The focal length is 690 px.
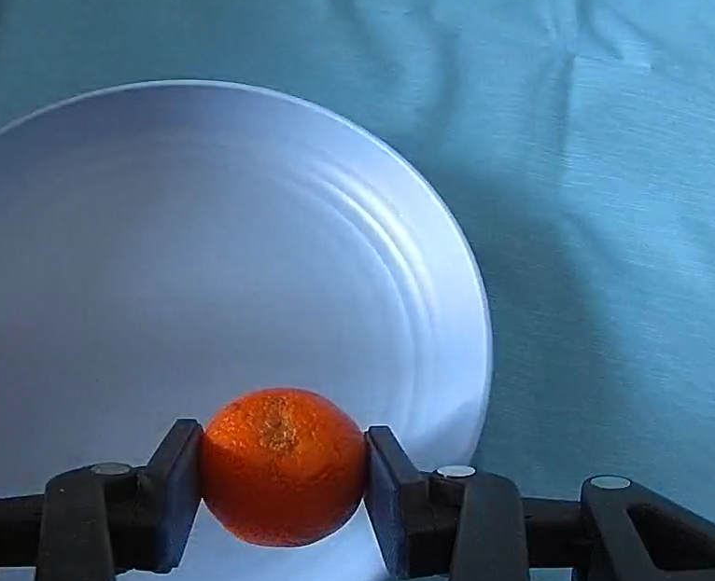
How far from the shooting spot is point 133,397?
0.649 feet

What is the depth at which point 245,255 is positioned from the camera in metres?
0.226

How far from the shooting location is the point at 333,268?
0.223 m

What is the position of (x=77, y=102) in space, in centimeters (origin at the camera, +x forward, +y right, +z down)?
(23.4, -10.1, -6.9)

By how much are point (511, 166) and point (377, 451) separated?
0.174 metres

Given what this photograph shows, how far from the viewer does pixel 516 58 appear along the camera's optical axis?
30.5 centimetres

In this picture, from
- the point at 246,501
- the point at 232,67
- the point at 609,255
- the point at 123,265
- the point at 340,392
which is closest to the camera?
the point at 246,501

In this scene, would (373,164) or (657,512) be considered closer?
(657,512)

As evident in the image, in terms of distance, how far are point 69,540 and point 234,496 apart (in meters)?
0.051

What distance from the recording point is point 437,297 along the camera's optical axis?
20.7 cm

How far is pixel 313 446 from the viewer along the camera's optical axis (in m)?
0.126

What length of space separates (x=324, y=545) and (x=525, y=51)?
23.9 centimetres

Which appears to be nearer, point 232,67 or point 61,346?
point 61,346

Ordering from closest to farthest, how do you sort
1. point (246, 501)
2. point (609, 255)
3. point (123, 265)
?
point (246, 501) → point (123, 265) → point (609, 255)

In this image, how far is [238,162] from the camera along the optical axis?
241 millimetres

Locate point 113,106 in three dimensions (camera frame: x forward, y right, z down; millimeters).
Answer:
(238, -88, -67)

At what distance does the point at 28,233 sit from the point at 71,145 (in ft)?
0.121

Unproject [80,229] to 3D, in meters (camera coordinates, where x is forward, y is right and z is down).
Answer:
(0.227, -0.095, -0.021)

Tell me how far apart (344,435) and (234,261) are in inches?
4.28

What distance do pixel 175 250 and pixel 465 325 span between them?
3.86 inches

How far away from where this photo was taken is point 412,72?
0.295m

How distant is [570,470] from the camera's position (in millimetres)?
198

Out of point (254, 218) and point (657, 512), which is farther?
point (254, 218)
